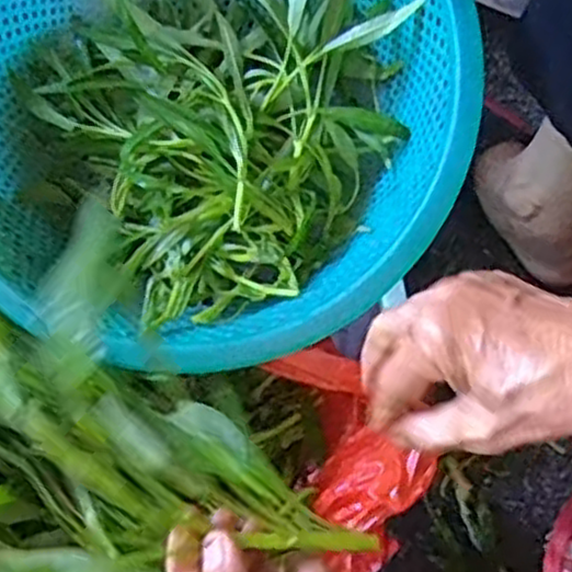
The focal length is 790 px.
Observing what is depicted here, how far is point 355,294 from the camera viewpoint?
1.483 ft

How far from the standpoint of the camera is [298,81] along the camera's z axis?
1.794 ft

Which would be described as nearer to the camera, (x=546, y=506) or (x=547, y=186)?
(x=547, y=186)

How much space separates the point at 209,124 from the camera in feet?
1.713

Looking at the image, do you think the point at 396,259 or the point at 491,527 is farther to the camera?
the point at 491,527

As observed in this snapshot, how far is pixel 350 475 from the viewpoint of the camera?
0.516 metres

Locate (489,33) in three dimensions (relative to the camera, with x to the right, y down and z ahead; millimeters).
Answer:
(184, -229, 701)

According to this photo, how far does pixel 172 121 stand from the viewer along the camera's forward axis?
52.1cm

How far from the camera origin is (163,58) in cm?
53.3

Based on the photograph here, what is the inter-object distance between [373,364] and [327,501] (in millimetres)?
161

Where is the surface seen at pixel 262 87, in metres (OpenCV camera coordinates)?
(-0.016, -0.138, 0.540)

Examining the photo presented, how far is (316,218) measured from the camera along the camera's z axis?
56.0cm

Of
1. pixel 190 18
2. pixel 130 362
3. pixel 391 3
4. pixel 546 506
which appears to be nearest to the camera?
pixel 130 362

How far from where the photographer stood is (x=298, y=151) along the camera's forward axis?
53.5cm

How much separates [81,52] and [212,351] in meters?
0.261

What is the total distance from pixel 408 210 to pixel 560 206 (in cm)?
15.5

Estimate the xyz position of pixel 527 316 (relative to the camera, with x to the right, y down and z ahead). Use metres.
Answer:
(0.102, 0.013, 0.332)

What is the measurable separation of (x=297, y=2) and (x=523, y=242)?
0.843 feet

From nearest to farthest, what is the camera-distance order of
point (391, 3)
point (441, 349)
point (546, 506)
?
point (441, 349) → point (391, 3) → point (546, 506)

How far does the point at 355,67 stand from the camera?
56.1cm

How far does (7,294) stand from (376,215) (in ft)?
0.785

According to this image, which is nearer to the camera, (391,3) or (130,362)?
(130,362)

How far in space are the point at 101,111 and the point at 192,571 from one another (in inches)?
13.42
